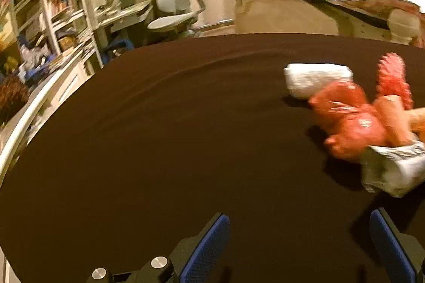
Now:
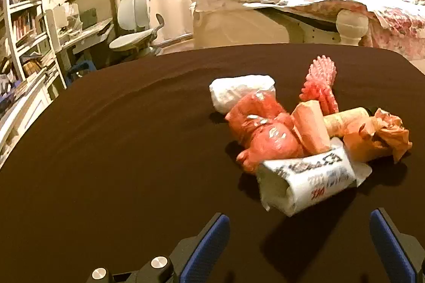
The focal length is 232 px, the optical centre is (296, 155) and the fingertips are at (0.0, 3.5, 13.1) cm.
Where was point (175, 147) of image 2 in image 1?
[251, 126]
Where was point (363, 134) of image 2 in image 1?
out of view
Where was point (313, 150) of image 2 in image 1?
[396, 141]
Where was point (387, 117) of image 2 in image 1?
out of view
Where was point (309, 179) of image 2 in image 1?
[411, 165]
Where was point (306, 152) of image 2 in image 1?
[389, 143]
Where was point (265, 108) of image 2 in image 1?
[352, 97]
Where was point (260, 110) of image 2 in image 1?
[348, 98]
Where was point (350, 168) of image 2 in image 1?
out of view
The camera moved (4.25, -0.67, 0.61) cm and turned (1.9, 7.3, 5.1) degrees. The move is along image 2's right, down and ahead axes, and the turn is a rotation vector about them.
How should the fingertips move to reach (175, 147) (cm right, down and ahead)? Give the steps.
Same point in image 1: (251, 126)
Lens distortion: too large to triangulate
Depth by eye ≈ 19.3 cm
Right of the camera ≈ -11.2 cm
Down from the camera ≈ -0.7 cm
Offset = (right, down, depth) - fingertips = (-11.2, -0.7, 19.3) - (0.0, 3.5, 13.1) = (-11.2, -4.2, 6.2) cm
If I closed now, would that point be between the fingertips? no
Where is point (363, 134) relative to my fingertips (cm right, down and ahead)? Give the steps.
Same point in image 1: out of view, so can't triangulate
Depth by eye ≈ 15.8 cm
Right of the camera ≈ 4.7 cm
Down from the camera ≈ -1.5 cm
Offset = (right, down, depth) - fingertips = (4.7, -1.5, 15.8) - (0.0, 3.5, 13.1) = (4.7, -5.0, 2.7) cm
If I closed now, would that point be between the fingertips? no
